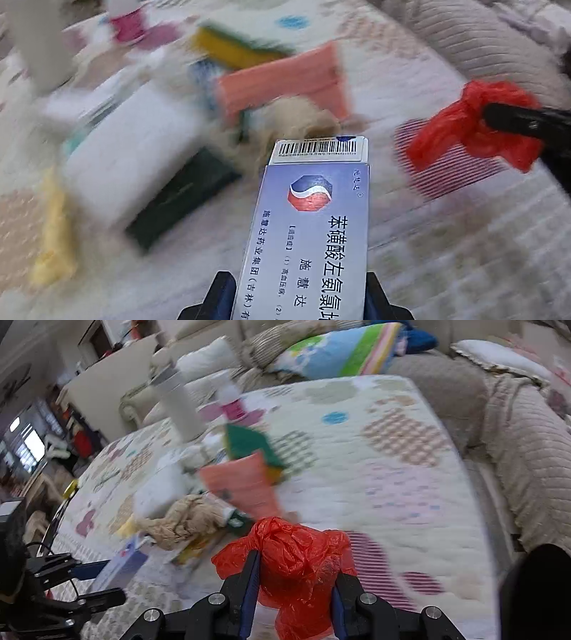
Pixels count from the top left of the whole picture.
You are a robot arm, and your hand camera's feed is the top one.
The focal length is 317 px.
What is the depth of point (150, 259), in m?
0.186
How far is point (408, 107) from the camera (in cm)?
29.3
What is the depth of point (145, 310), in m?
0.168
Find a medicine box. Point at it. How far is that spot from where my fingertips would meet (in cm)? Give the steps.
Where the fingertips would meet: at (294, 288), depth ≈ 13.1 cm
Medicine box: at (299, 291), depth ≈ 10.5 cm
Ahead = object depth − fingertip depth = 10.5 − 13.1 = -2.6 cm
Right of the fingertips ≈ 0.2 cm
Down from the fingertips ≈ -0.6 cm
Total distance = √(ahead² + right² + down²) = √((-2.6)² + 0.2² + (-0.6)²) = 2.7 cm
